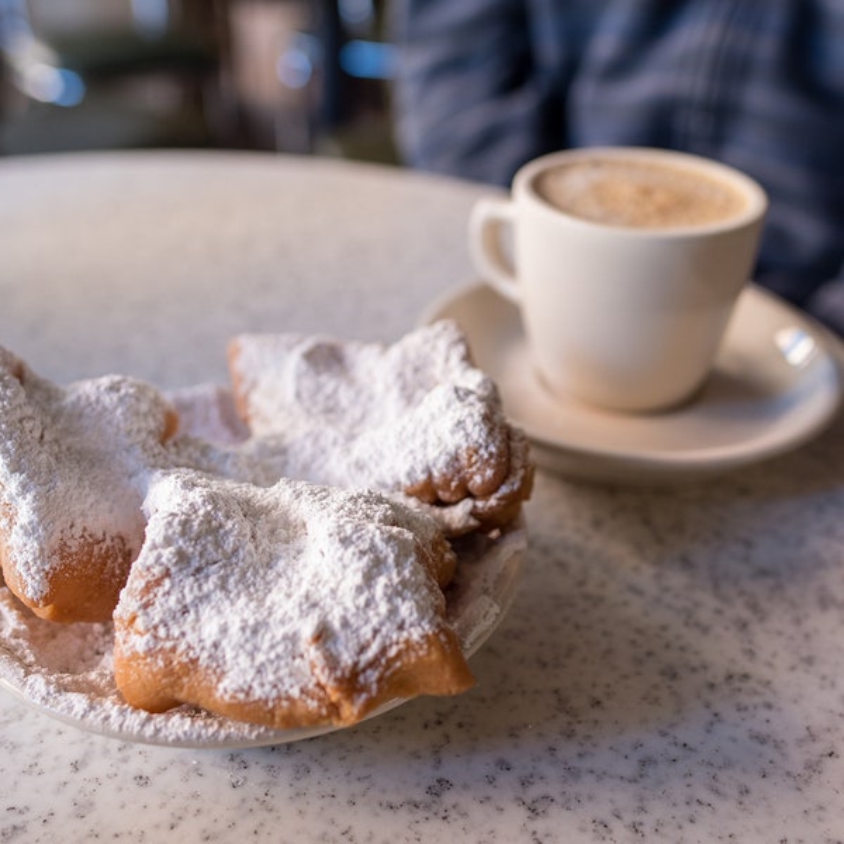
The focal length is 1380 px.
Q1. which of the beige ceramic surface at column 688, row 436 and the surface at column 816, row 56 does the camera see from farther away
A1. The surface at column 816, row 56

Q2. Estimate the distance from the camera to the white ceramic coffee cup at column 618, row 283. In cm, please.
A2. 46.2 cm

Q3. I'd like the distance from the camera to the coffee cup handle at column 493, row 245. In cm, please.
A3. 52.9 cm

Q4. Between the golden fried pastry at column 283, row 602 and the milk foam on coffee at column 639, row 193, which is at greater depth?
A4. The milk foam on coffee

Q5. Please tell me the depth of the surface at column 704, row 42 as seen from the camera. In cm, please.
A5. 67.1 cm

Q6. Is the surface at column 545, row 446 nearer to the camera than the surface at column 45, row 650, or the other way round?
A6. The surface at column 45, row 650

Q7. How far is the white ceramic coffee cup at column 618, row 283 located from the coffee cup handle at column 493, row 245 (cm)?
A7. 8.0 cm

